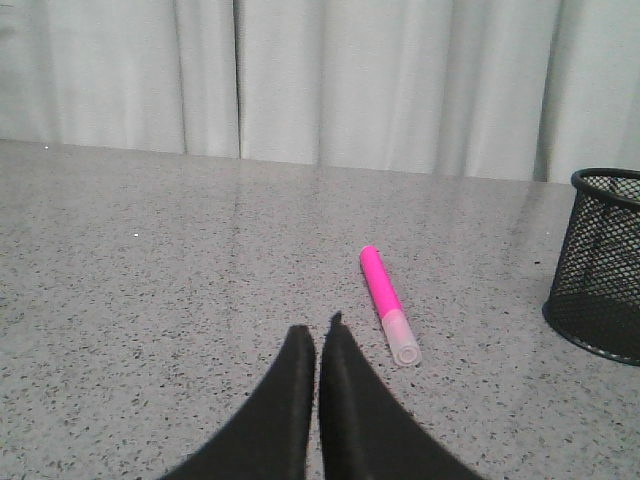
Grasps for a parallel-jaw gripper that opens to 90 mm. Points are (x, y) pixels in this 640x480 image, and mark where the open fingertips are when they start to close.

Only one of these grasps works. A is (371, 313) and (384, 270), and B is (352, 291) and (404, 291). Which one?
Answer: B

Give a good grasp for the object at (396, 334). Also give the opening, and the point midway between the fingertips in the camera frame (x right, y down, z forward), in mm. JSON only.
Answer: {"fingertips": [[355, 301], [409, 302]], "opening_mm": 36, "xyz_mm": [41, 54, 325]}

